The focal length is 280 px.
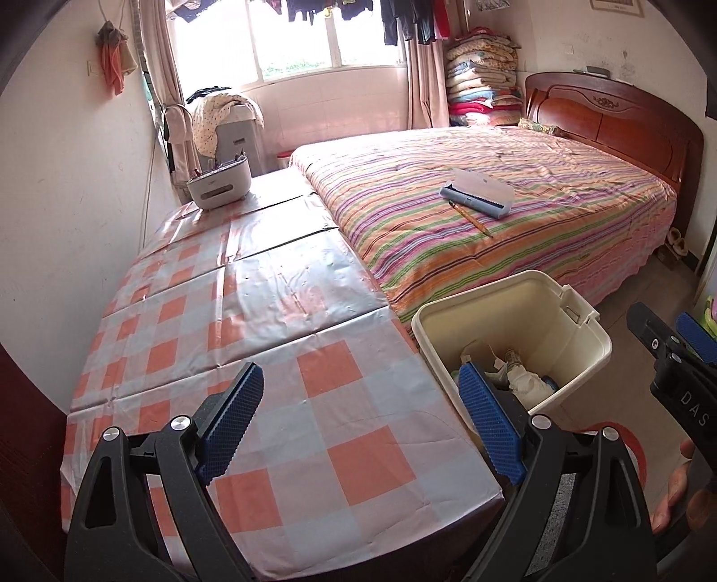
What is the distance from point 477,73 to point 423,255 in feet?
8.24

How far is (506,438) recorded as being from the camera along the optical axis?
6.8 centimetres

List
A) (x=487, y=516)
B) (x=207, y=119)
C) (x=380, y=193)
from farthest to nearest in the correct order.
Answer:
(x=207, y=119) → (x=380, y=193) → (x=487, y=516)

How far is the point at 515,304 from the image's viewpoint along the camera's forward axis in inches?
13.55

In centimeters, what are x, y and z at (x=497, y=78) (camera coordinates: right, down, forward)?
(128.1, -201.3, 172.9)

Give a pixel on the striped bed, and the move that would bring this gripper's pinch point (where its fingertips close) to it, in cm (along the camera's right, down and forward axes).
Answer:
[561, 202], offset (49.2, -26.2, 38.5)

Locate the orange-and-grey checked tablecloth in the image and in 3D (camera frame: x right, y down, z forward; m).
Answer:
(278,314), at (-0.106, 0.025, 0.350)

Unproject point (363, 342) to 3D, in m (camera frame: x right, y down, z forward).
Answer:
(0.004, 0.051, 0.296)

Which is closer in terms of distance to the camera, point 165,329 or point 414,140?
point 165,329

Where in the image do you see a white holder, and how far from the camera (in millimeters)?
(220,186), 717 millimeters

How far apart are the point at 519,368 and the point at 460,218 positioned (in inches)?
11.39

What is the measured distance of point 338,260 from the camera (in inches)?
16.78

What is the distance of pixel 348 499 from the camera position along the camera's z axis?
17.1 centimetres

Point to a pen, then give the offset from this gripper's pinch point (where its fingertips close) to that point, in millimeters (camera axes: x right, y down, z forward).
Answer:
(470, 219), offset (202, -173, 332)

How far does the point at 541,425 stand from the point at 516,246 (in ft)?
1.42

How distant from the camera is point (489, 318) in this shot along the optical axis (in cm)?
34.5

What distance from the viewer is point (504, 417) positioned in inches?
2.89

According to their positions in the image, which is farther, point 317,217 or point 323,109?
point 323,109

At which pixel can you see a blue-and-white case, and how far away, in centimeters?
(477, 195), 50.2 centimeters

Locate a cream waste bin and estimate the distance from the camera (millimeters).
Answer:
[506, 314], 351 millimeters

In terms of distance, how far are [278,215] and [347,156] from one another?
529 millimetres

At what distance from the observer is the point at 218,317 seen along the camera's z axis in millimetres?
362

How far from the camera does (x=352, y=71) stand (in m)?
2.09
